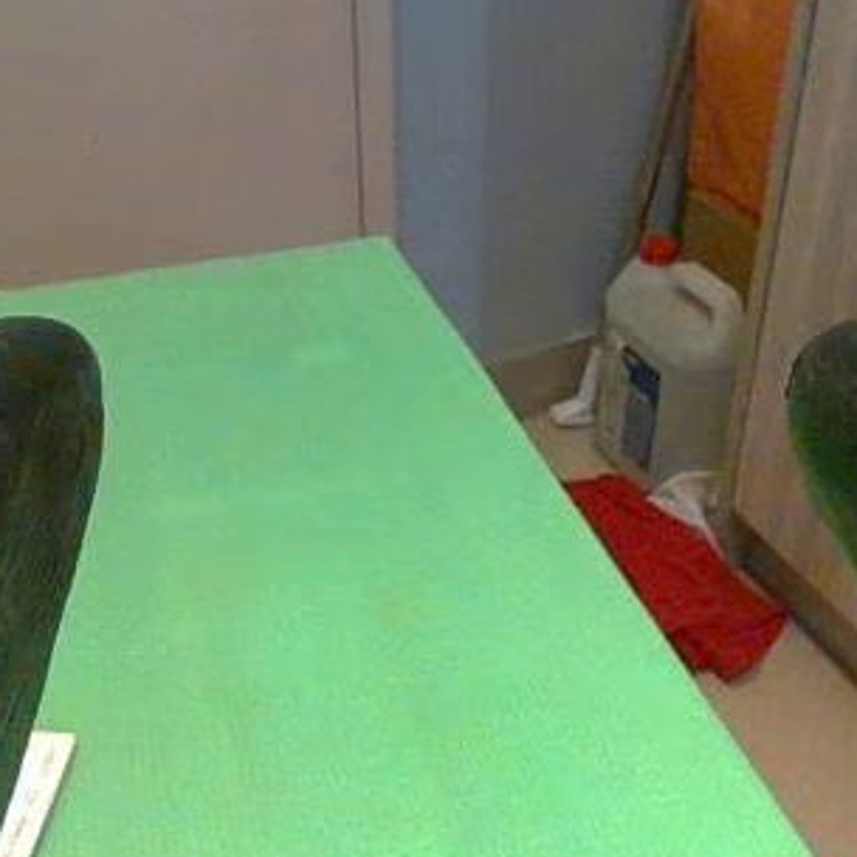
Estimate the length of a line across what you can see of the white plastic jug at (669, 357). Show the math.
Physical size ≈ 21.7 cm
Edges: (657, 484), (679, 262)
Size in the image = √((679 - 657)² + (484 - 262)²) = 223 px
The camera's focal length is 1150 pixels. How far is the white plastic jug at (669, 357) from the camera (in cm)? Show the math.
Depth = focal length · physical size / size in the image = 1150 · 21.7 / 223 = 111.9 cm
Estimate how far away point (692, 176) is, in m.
1.146
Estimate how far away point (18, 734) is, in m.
0.080
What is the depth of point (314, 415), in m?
0.482
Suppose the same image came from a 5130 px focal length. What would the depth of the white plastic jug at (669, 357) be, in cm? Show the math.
Depth = focal length · physical size / size in the image = 5130 · 21.7 / 223 = 499.2 cm
